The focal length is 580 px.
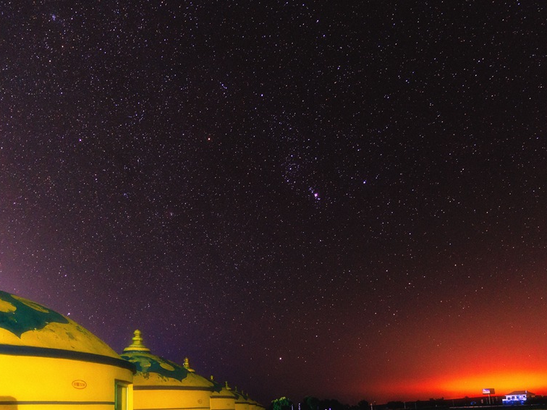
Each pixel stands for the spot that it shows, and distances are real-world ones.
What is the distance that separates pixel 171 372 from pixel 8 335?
36.7 feet

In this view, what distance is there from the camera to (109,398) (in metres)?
12.8

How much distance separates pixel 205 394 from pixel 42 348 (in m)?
11.9

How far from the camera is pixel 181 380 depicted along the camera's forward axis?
843 inches

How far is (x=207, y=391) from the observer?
2253 cm

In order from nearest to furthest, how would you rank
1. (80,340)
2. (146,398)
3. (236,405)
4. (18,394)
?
(18,394) < (80,340) < (146,398) < (236,405)

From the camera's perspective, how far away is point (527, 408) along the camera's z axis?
72.8 m

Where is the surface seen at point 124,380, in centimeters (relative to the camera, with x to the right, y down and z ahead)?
(-358, 424, 1403)

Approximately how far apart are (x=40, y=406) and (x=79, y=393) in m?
1.01

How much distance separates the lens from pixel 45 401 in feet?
36.3

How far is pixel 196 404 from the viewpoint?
21.4m

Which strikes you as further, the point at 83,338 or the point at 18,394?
the point at 83,338

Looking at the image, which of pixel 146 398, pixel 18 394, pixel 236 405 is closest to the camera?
pixel 18 394

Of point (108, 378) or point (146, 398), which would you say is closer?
point (108, 378)

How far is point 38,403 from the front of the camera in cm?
1095

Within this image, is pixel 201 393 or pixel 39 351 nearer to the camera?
pixel 39 351

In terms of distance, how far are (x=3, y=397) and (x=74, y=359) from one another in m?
1.72

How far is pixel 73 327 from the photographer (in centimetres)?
1357

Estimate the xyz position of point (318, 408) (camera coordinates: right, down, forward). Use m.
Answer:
(6.20, 27.88, 78.96)

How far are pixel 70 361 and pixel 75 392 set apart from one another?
24.1 inches

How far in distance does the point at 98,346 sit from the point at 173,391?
25.7 feet

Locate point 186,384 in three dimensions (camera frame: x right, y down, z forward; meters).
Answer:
(-3.19, 6.57, 21.28)

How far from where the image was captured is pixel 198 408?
844 inches
